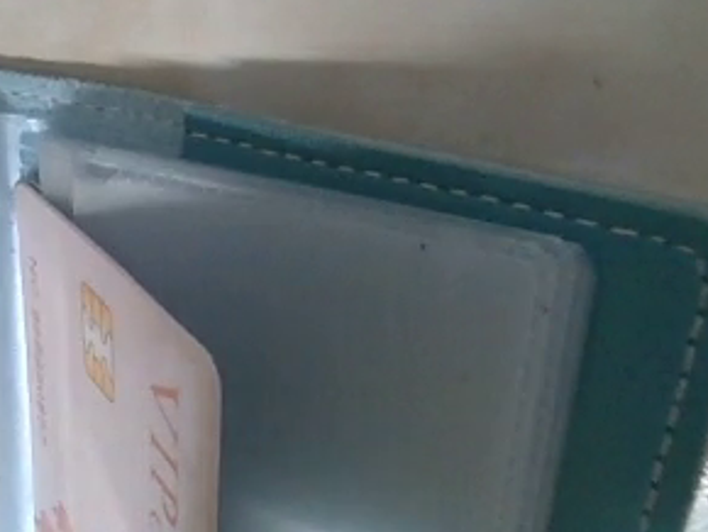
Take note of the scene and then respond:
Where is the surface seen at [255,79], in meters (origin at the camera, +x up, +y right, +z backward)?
(0.021, -0.011, -0.109)

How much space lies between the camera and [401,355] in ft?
0.362

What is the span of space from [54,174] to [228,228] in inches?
0.92

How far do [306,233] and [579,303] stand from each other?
0.098ft

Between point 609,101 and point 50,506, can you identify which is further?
point 50,506

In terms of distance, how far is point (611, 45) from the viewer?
0.323 ft

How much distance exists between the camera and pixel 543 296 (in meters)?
0.105

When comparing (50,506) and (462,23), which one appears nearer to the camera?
(462,23)

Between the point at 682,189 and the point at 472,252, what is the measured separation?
0.070 ft

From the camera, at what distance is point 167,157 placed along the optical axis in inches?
4.33

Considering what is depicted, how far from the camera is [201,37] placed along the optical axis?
0.108 metres

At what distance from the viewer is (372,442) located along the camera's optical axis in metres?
0.115

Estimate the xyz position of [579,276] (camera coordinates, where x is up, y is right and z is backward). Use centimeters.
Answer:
(-0.1, 2.3, -10.3)

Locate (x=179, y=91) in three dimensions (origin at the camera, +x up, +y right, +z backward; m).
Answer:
(0.020, -0.020, -0.111)

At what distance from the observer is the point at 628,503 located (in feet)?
0.361

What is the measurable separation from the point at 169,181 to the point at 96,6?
2.3 centimetres

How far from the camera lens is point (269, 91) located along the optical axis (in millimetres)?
109

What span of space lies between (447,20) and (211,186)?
3.2 cm

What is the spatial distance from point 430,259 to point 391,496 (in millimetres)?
31

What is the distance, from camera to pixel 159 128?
4.31 inches

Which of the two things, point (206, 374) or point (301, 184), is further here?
point (301, 184)
